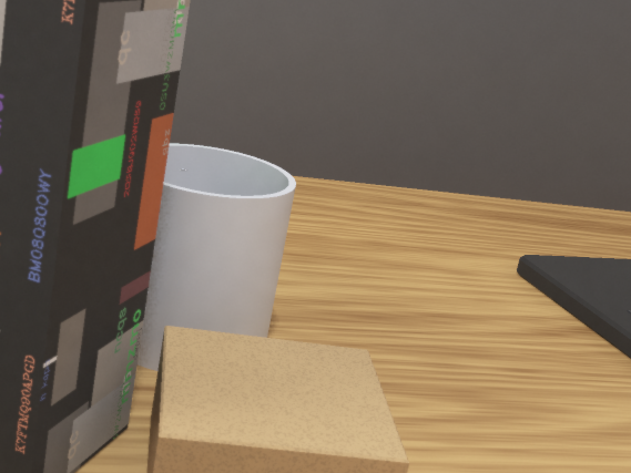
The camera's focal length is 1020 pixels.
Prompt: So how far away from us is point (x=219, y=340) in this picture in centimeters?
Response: Approximately 36.6 centimetres.

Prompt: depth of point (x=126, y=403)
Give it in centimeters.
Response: Approximately 36.5 centimetres.

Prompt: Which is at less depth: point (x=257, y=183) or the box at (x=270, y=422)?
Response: The box at (x=270, y=422).

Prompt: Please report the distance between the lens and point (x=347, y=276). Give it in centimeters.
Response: Approximately 56.4 centimetres.

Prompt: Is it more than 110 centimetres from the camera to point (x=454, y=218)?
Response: No.

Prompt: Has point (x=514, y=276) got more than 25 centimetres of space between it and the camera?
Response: Yes.

